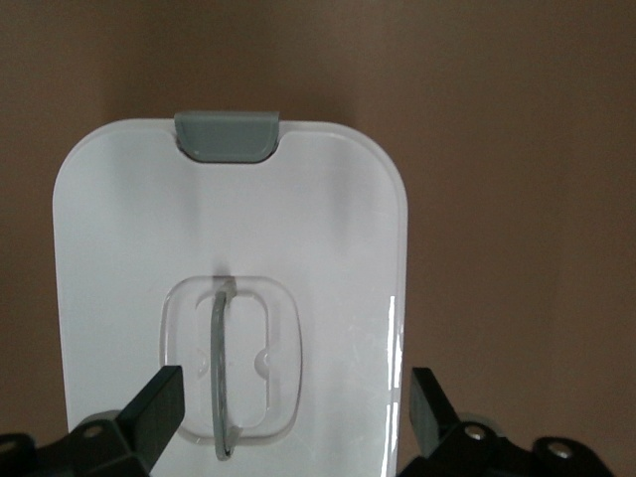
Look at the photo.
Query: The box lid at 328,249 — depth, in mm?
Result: Close to 256 millimeters.
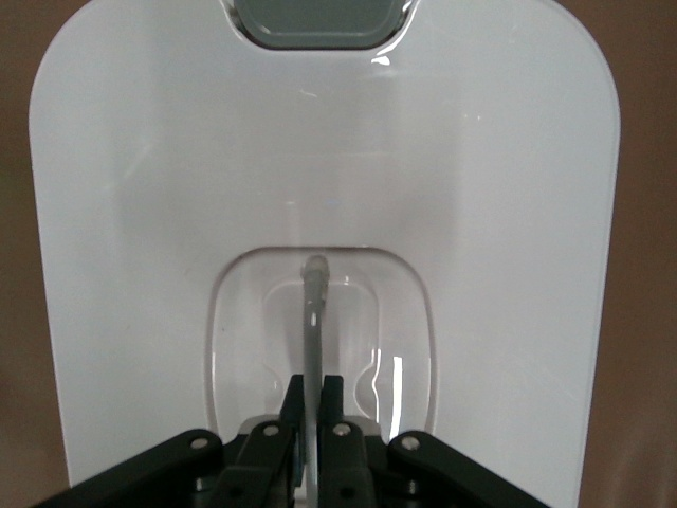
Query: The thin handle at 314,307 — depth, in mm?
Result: Close to 151 millimeters.
